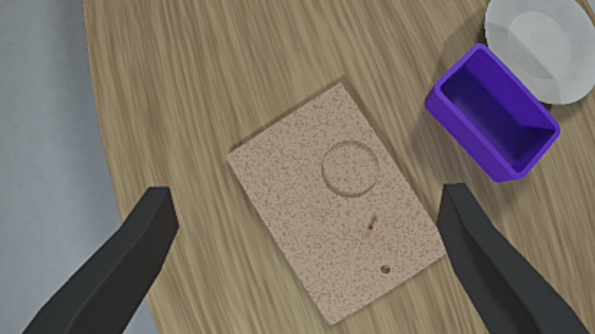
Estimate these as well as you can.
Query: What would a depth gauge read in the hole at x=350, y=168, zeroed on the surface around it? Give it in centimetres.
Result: 0.4
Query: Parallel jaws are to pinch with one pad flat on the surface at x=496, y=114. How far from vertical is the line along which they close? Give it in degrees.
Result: 0
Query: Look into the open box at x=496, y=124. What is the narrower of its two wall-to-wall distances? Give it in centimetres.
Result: 6.0
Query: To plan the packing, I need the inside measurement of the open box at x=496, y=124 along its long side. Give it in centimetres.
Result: 10.4
